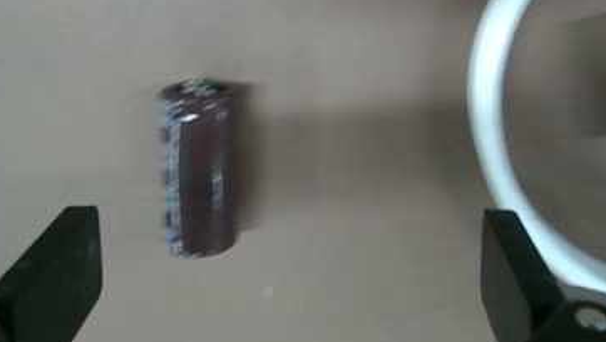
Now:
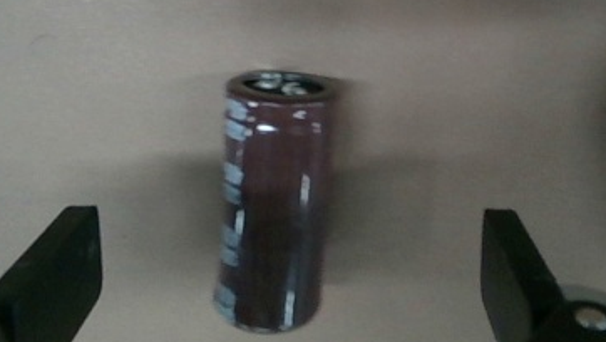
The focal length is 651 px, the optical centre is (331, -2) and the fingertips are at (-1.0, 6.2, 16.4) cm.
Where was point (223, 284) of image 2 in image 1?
[164, 226]
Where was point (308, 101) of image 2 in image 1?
[218, 97]
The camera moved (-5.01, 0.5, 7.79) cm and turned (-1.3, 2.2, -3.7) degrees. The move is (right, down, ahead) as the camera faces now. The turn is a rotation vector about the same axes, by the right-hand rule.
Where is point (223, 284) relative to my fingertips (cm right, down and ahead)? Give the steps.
Match in image 1: (164, 226)
Lens distortion: small
Without the rotation = (164, 226) rotated by (1.3, -2.2, 3.7) degrees = (124, 200)
Shift in x = 124 - 223 = -99 px
Pixels from centre = 124 - 331 = -207 px
Depth = (focal length · move right - pixels from centre · move ahead) / shift = (651 · (-5.01) - (-207) · 7.79) / (-99) = (-3261.51 - (-1612.53)) / (-99) = -1648.98 / (-99) = 16.7 cm
Right of the camera = (x - centre x) · depth / focal length = (223 - 331) · 16.7 / 651 = -2.8 cm
Down from the camera = (y - centre y) · depth / focal length = (284 - (-2)) · 16.7 / 651 = 7.3 cm
From the fingertips = (right, down, depth) - fingertips = (-2.8, 7.3, 16.7) - (-1.0, 6.2, 16.4) = (-1.8, 1.1, 0.3) cm
Would closing now pinch that exact spot? maybe
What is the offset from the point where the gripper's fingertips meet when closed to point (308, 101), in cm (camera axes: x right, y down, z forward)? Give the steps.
Match in image 1: (218, 97)
Lens distortion: small
Without the rotation = (218, 97) rotated by (1.3, -2.2, 3.7) degrees = (187, 74)
Shift in x = 187 - 308 = -121 px
Pixels from centre = 187 - 331 = -144 px
Depth = (focal length · move right - pixels from centre · move ahead) / shift = (651 · (-5.01) - (-144) · 7.79) / (-121) = (-3261.51 - (-1121.76)) / (-121) = -2139.75 / (-121) = 17.7 cm
Right of the camera = (x - centre x) · depth / focal length = (308 - 331) · 17.7 / 651 = -0.6 cm
Down from the camera = (y - centre y) · depth / focal length = (101 - (-2)) · 17.7 / 651 = 2.8 cm
From the fingertips = (right, down, depth) - fingertips = (-0.6, 2.8, 17.7) - (-1.0, 6.2, 16.4) = (0.4, -3.4, 1.3) cm
Would closing now pinch that exact spot? no
